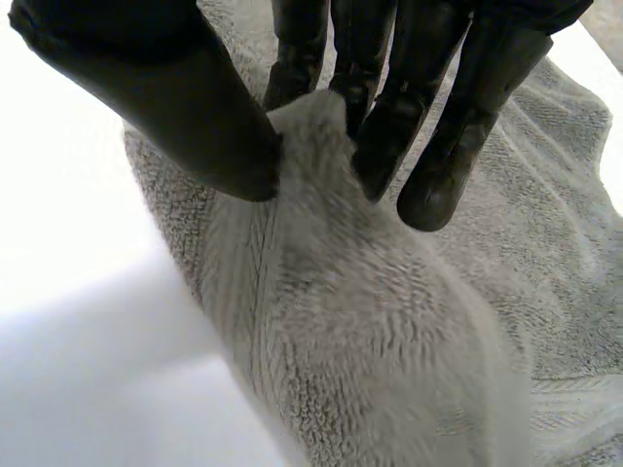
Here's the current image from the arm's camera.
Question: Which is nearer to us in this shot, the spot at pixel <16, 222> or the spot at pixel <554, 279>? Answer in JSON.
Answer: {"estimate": "spot at pixel <16, 222>"}

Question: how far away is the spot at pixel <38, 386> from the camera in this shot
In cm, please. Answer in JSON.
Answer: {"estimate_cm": 13.4}

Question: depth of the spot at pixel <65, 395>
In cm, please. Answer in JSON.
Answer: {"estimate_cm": 13.6}

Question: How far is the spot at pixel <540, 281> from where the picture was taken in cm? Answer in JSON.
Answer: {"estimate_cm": 22.2}

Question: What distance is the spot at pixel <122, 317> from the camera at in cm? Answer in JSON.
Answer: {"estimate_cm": 14.8}

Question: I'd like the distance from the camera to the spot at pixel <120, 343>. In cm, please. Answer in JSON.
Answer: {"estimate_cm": 14.5}

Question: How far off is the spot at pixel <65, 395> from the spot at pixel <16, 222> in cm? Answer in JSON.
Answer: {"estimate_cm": 7.1}

